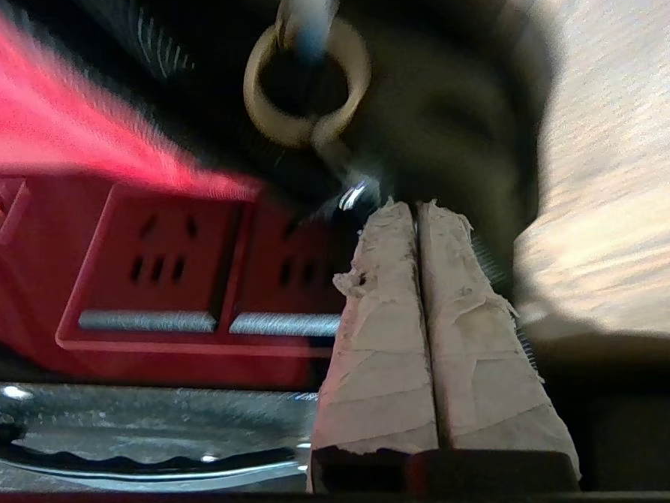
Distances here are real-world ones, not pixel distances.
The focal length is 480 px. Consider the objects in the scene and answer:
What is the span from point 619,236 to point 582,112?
0.115m

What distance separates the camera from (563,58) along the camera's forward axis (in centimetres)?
19.9

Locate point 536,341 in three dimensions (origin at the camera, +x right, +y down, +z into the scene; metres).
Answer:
(0.196, 0.087, 0.457)

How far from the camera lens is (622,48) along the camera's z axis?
19.0 centimetres

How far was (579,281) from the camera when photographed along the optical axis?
35.3cm

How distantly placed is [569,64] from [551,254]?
0.527 feet

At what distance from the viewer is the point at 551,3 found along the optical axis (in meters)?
0.181

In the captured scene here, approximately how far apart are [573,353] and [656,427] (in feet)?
0.317

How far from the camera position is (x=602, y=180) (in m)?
0.258

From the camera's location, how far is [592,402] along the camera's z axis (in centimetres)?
46.8

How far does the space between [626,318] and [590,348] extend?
69 mm

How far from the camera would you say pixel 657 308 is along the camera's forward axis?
0.373 m

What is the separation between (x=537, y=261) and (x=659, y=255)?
0.080 meters

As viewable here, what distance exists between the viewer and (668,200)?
26.4 cm

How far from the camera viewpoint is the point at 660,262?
0.319m

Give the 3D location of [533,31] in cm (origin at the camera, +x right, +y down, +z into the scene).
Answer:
(8.1, -9.0, 19.1)

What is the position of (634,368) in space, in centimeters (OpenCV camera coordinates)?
(30.4, 11.9, 46.8)
